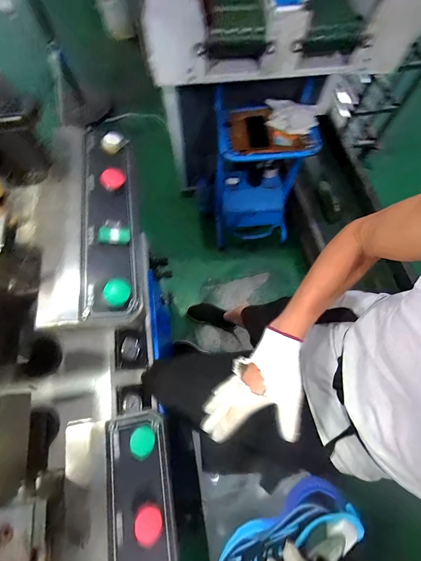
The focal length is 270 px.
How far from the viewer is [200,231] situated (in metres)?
1.526

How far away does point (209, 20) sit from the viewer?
0.740 m

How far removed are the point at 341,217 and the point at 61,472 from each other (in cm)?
145.1

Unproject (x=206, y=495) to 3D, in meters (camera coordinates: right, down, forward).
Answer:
(-0.007, 0.443, 0.548)

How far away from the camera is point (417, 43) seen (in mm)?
1201

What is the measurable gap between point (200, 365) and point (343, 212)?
3.527 ft

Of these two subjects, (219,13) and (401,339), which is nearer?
(401,339)

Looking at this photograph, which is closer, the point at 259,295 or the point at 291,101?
the point at 291,101

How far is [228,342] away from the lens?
1325 millimetres

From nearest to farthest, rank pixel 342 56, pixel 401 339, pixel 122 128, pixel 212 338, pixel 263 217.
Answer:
1. pixel 401 339
2. pixel 342 56
3. pixel 212 338
4. pixel 263 217
5. pixel 122 128

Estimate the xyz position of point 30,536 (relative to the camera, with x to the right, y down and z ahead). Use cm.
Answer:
(-20.7, 29.4, 30.6)

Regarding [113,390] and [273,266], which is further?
[273,266]

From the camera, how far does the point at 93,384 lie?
620mm

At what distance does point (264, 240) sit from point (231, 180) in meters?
0.376

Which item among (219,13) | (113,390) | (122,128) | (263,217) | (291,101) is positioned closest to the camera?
(113,390)

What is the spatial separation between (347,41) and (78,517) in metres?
1.237

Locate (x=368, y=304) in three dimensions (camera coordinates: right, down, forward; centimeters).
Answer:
(29.7, 4.6, 50.0)

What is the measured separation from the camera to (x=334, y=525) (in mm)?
362

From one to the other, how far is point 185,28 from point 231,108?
0.459 m

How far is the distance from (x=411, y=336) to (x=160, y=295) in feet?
2.570

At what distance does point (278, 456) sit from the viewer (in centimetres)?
53.3

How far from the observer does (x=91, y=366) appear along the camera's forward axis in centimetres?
62.5

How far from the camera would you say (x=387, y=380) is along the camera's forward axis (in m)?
0.323
